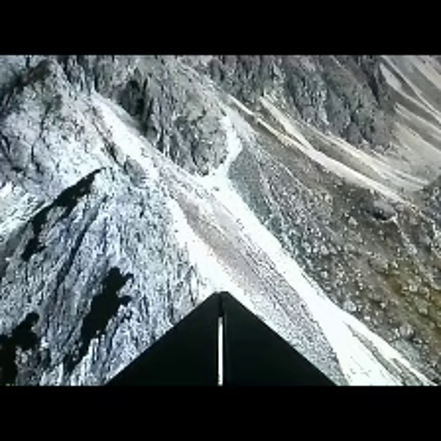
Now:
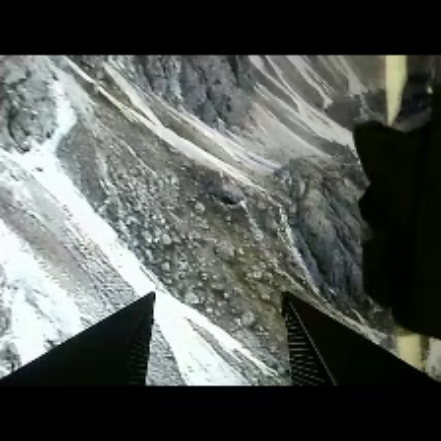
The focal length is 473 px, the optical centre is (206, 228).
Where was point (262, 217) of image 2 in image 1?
[415, 232]
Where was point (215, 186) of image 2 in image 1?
[366, 202]
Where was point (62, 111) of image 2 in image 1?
[230, 140]
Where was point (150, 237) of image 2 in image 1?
[309, 247]
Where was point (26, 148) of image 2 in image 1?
[205, 172]
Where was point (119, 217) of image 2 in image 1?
[282, 229]
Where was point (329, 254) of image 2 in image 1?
out of view
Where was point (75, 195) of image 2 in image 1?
[245, 211]
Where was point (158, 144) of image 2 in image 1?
[311, 166]
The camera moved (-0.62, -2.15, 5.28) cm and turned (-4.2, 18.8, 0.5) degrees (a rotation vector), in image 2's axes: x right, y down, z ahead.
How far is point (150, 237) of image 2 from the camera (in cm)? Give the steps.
Same point in image 1: (309, 247)
Lens distortion: small
Without the rotation = (309, 247) rotated by (4.2, -18.8, -0.5) degrees = (152, 212)
Parallax in y = 212 - 237 = -25 px
Pixels from centre = 212 - 228 = -16 px
Depth = (focal length · move down - pixels from centre · move ahead) / parallax = (473 · (-2.15) - (-16) · 5.28) / (-25) = (-1016.95 - (-84.48)) / (-25) = -932.47 / (-25) = 37.3 cm
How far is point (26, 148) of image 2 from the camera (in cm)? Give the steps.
Same point in image 1: (205, 172)
Lens distortion: small
Without the rotation = (205, 172) rotated by (4.2, -18.8, -0.5) degrees = (42, 133)
Parallax in x = 42 - 26 = 16 px
Pixels from centre = 42 - 206 = -164 px
Depth = (focal length · move right - pixels from centre · move ahead) / parallax = (473 · (-0.62) - (-164) · 5.28) / 16 = (-293.26 - (-865.92)) / 16 = 572.66 / 16 = 35.8 cm
